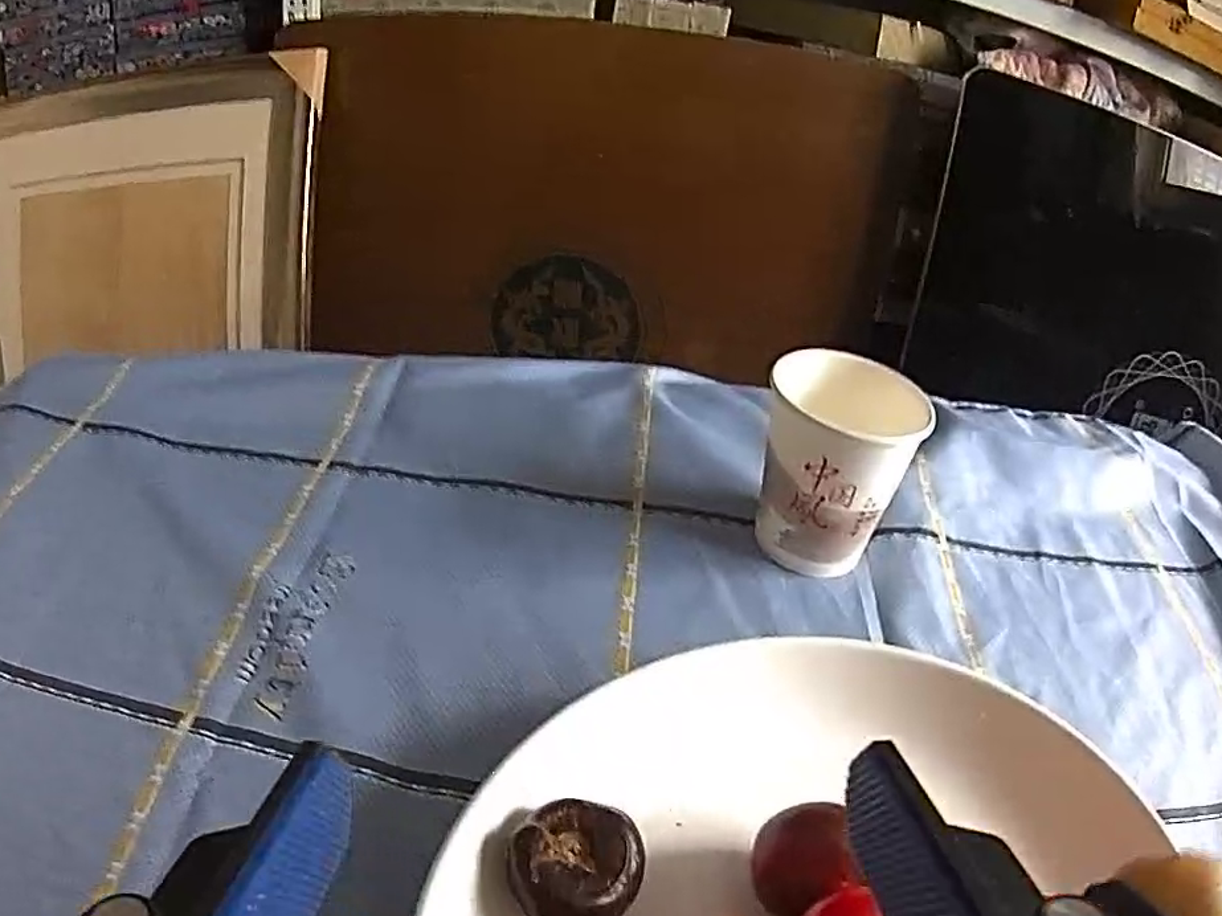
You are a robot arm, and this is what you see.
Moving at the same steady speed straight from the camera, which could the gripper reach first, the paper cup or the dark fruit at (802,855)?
The dark fruit
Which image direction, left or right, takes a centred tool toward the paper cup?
Right
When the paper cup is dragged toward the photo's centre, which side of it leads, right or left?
Left
